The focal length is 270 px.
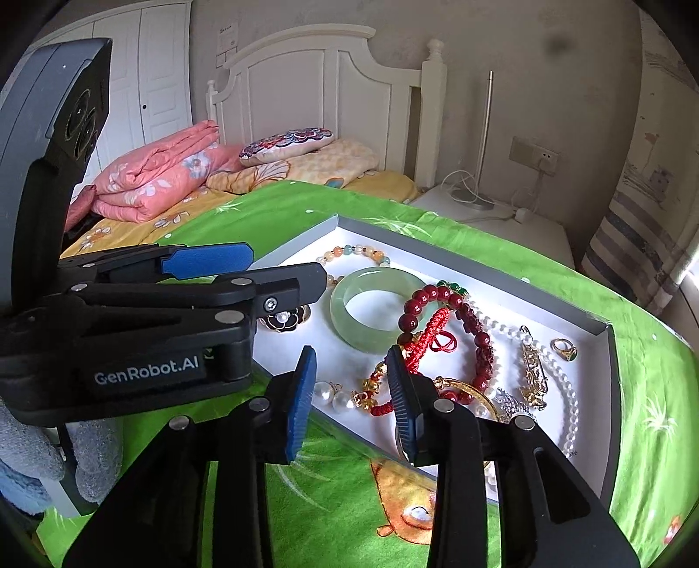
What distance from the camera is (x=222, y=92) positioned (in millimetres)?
1230

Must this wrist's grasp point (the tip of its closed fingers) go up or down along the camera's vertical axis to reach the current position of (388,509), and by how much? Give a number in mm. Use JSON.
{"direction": "down", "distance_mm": 74}

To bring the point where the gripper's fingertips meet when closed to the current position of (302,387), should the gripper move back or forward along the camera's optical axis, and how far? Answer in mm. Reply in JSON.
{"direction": "back", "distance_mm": 42}

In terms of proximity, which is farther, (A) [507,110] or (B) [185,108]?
(B) [185,108]

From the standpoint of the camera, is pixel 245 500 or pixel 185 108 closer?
pixel 245 500

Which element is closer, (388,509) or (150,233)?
(388,509)

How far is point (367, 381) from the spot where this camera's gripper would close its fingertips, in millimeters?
30

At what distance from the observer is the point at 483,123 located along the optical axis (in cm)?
66.8

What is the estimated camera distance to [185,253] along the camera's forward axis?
0.429ft

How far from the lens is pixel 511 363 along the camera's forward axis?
16.5 cm

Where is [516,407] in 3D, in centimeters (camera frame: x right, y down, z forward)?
(10.1, 7.3, 13.2)

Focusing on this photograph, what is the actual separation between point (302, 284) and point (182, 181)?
3.467ft

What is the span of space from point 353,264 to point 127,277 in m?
0.188

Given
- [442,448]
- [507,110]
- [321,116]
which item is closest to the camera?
[442,448]

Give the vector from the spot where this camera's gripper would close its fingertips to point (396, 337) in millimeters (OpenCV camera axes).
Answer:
(26, -7, 31)

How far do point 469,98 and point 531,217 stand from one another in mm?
464

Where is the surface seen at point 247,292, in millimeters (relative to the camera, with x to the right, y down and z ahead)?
(-35, 1, 85)

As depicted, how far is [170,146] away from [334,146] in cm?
67.8

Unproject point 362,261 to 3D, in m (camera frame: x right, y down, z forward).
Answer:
(0.010, -0.025, 0.253)

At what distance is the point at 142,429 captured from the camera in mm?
119

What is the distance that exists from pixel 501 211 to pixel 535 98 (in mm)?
436

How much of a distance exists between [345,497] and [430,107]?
1.018 m

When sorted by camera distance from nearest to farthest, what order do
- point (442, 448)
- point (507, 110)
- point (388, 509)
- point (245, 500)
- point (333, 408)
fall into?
1. point (245, 500)
2. point (442, 448)
3. point (388, 509)
4. point (333, 408)
5. point (507, 110)

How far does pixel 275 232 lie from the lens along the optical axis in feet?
0.995

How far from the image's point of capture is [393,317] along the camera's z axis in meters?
0.200

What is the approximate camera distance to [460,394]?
142 mm

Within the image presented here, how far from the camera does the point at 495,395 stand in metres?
0.142
